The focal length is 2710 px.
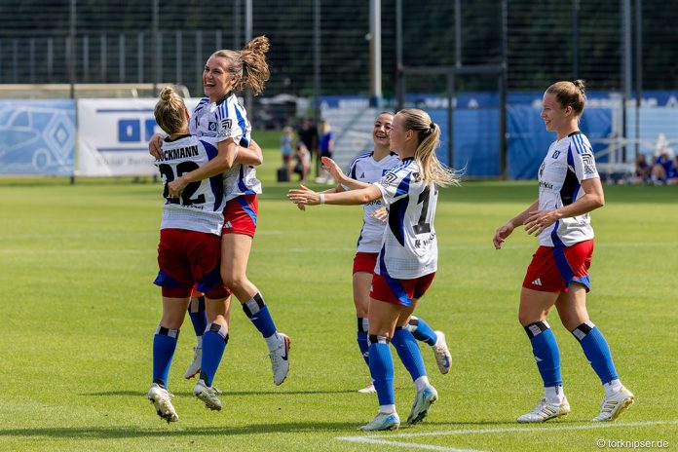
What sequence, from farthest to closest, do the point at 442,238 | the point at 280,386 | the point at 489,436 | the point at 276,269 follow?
the point at 442,238, the point at 276,269, the point at 280,386, the point at 489,436

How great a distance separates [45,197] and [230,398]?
53573 mm

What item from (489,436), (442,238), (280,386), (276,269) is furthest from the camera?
(442,238)

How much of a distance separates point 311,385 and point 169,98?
3341mm

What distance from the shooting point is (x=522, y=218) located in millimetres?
17219

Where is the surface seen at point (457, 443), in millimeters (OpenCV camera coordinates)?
(666, 1225, 15266)

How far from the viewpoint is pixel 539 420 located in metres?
16.6

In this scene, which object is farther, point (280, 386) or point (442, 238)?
point (442, 238)

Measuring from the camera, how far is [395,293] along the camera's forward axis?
1628cm

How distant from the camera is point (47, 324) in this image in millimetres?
25547

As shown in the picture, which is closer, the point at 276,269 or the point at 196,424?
the point at 196,424

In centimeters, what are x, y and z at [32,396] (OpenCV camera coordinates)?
(-208, 116, 1844)

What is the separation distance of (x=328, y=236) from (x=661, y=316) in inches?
792

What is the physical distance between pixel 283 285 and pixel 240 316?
15.0ft

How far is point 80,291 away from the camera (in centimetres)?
3073

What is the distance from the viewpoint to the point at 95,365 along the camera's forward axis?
21203 millimetres

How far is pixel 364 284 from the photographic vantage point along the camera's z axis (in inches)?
765

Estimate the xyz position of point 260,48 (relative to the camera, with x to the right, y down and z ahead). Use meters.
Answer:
(-0.54, -1.23, 18.75)

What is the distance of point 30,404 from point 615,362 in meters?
5.38

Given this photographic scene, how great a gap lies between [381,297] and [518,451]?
1817 mm

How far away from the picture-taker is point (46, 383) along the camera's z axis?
19547mm

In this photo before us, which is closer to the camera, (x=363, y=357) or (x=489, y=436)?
(x=489, y=436)

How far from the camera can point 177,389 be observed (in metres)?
19.4
